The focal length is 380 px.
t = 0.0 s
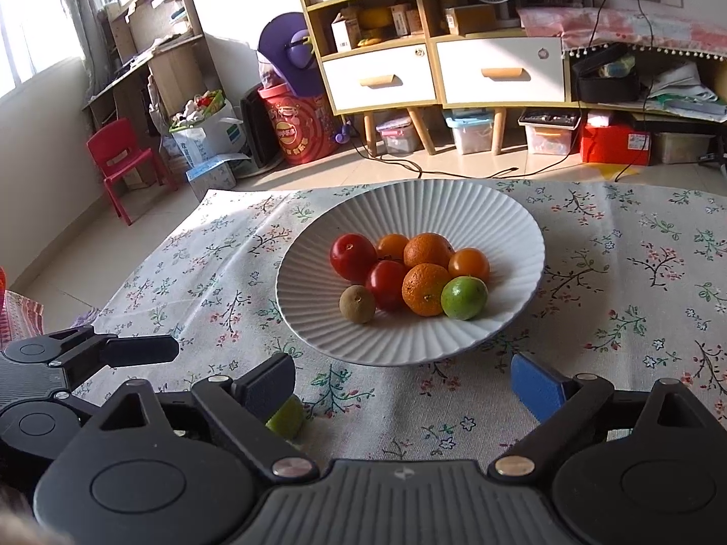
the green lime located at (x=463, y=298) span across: 3 cm
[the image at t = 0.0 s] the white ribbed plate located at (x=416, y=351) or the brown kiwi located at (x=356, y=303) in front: The white ribbed plate
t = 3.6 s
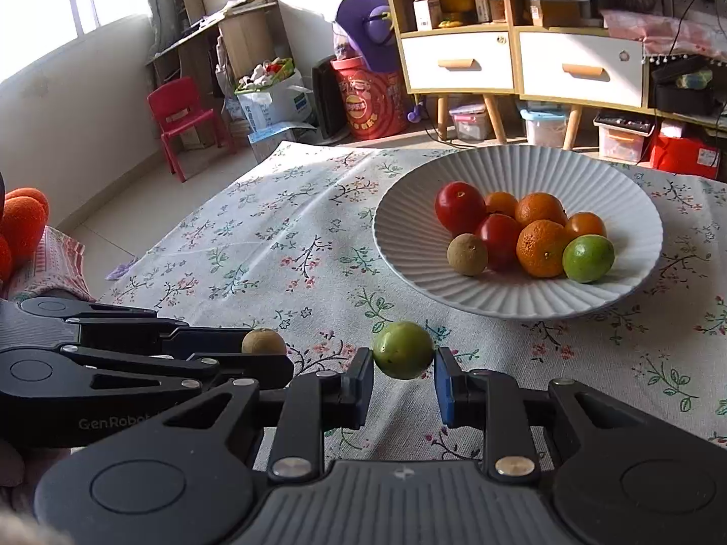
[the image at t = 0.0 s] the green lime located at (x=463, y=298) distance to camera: 22 cm
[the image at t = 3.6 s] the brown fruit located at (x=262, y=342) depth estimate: 17 cm
